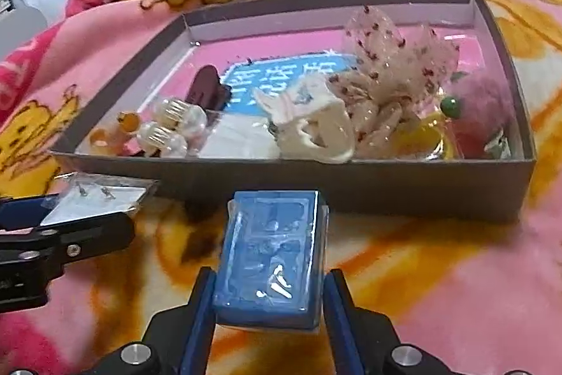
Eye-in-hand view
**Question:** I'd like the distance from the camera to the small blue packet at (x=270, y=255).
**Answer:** 11.1 cm

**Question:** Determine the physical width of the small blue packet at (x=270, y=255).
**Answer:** 3.0 cm

